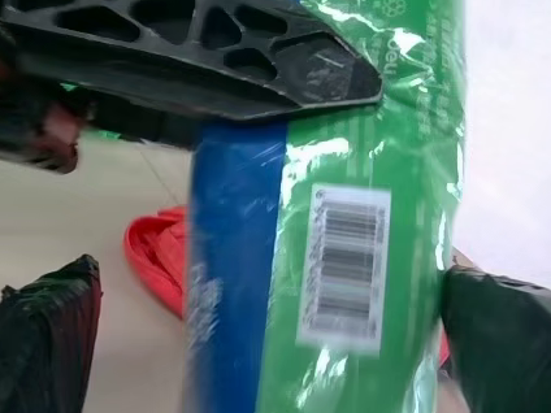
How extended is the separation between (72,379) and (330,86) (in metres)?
0.066

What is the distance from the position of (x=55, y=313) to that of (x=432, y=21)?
0.288 feet

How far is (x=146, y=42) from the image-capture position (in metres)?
0.087

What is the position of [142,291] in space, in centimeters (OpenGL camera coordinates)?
(-8.6, -5.5, -32.1)

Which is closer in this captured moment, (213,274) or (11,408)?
(11,408)

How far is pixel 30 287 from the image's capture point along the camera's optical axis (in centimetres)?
7.8

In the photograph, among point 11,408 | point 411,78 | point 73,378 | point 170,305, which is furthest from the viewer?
point 170,305

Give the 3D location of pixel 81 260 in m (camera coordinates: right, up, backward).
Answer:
(-0.036, -0.010, -0.092)

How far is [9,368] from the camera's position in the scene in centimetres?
5.8

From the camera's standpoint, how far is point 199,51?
0.291 feet

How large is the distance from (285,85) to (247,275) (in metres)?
0.034

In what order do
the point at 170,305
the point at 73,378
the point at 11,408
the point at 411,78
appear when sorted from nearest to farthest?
the point at 11,408, the point at 73,378, the point at 411,78, the point at 170,305

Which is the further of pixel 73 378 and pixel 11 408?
pixel 73 378

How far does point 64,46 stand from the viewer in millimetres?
88

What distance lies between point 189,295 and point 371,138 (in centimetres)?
4.4

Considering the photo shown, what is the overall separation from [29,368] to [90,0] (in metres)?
0.063

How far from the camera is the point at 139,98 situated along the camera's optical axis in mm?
92

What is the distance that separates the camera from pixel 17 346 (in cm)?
6.1

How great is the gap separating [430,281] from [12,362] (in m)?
0.070

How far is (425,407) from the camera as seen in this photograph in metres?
0.093

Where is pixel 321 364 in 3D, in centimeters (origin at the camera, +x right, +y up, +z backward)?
(0.8, -2.7, -8.7)

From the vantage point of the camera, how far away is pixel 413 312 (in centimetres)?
9.2
